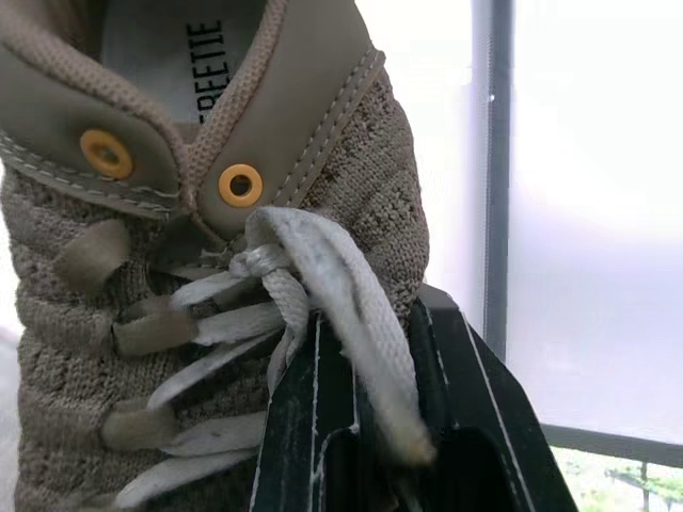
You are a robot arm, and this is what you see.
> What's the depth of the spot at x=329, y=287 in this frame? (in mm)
About 68 millimetres.
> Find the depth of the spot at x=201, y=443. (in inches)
I'd estimate 3.4 inches.
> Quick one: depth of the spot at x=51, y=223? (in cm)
I'd say 7.7 centimetres.
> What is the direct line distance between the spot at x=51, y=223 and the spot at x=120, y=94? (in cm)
I'd say 3.0 centimetres.
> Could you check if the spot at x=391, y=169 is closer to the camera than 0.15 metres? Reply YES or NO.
YES.
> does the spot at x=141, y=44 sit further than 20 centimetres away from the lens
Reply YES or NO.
NO.
